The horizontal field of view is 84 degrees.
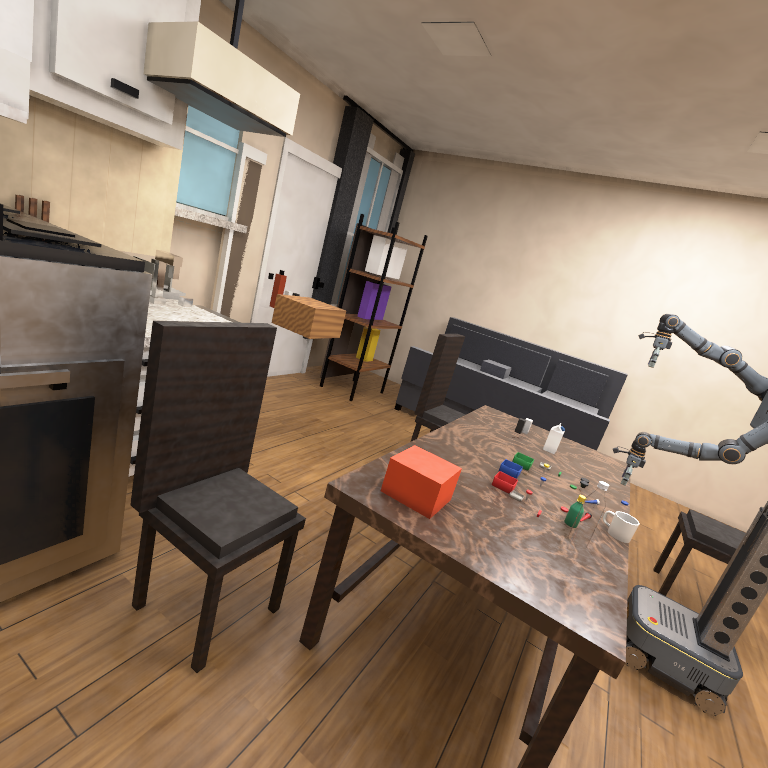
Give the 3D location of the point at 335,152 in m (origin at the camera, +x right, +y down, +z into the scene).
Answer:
(-0.520, -2.482, 4.580)

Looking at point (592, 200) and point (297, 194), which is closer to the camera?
point (297, 194)

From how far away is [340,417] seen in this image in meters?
4.239

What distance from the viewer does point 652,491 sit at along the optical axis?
181.11 inches

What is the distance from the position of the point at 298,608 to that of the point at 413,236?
4.854 metres

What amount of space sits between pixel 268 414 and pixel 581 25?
11.189 ft

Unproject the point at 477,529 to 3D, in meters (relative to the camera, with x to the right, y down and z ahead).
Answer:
(0.331, 0.515, 1.511)

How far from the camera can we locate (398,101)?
4.074 m

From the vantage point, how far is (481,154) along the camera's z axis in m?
4.972

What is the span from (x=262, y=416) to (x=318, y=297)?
1.796 metres

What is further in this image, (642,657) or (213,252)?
(213,252)

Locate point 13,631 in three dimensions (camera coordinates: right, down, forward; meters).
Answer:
(-1.306, 0.873, 1.506)

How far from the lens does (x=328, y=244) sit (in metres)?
4.786

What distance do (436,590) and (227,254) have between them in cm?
314.6

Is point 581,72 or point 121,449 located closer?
point 121,449

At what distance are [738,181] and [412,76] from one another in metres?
2.949

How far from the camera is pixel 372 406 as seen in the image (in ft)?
15.780

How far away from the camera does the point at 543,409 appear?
4049 mm

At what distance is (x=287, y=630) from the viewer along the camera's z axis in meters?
1.804

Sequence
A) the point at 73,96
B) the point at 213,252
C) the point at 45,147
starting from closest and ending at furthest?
the point at 73,96 → the point at 45,147 → the point at 213,252

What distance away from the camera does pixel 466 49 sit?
2.826 meters

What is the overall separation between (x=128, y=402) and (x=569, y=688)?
181.2cm

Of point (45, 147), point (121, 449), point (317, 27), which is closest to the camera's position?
point (121, 449)
